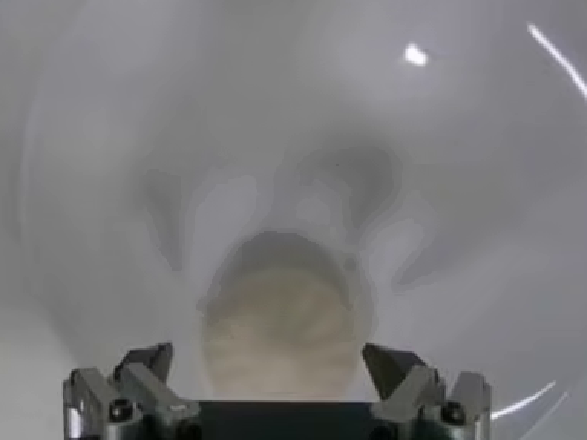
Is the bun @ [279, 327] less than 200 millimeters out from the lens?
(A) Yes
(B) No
B
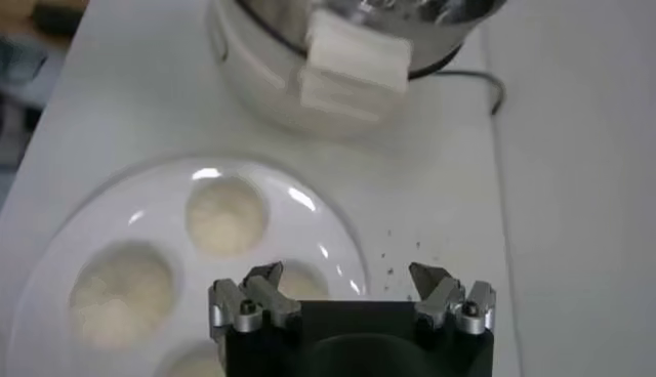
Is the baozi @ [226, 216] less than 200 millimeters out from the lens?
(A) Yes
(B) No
B
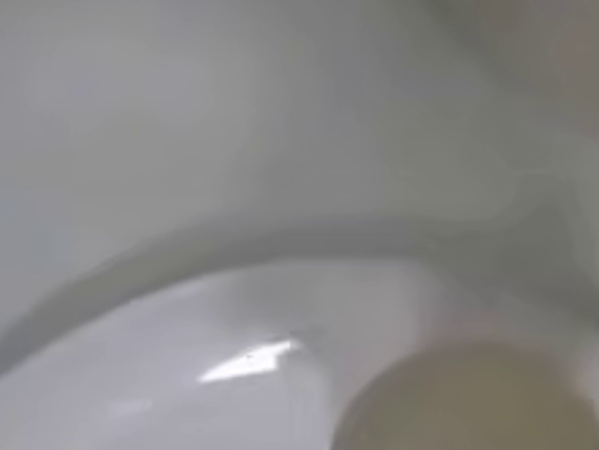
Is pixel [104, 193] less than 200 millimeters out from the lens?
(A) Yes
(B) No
B
